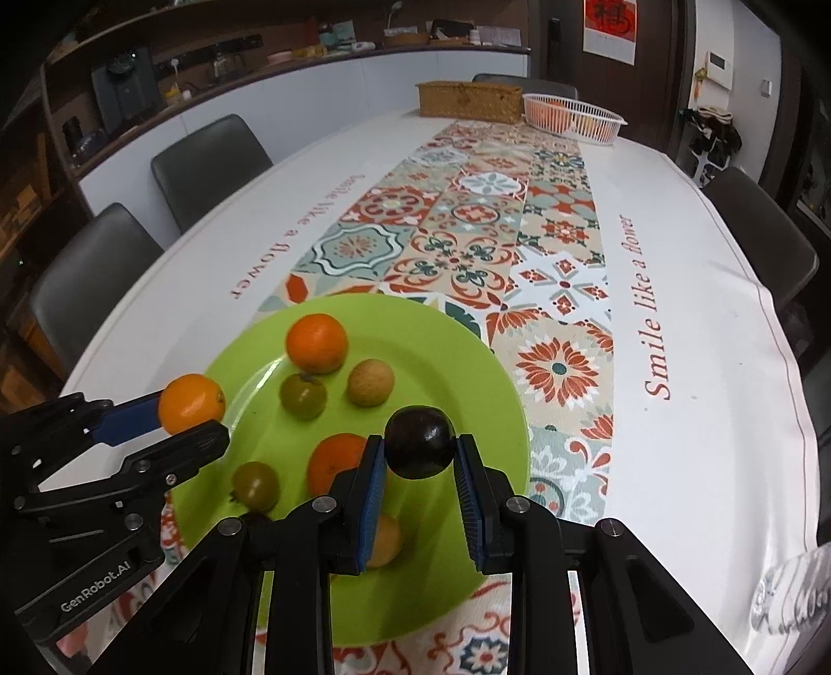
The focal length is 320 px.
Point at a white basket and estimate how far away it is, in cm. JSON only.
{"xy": [574, 118], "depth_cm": 51.6}
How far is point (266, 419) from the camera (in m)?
0.19
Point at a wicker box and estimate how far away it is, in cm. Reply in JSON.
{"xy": [469, 100], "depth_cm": 59.5}
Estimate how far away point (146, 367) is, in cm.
23.5
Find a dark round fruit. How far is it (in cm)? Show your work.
Position in the image: (421, 442)
Edge pixels: (384, 444), (456, 440)
Size in pixels = sqrt((456 - 384)**2 + (444 - 440)**2) = 72 px
Real size ~ 2.7 cm
Distance from the camera = focal length * real size / size in pixels = 320 * 2.7 / 72 = 12.0 cm
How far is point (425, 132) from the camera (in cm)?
56.4
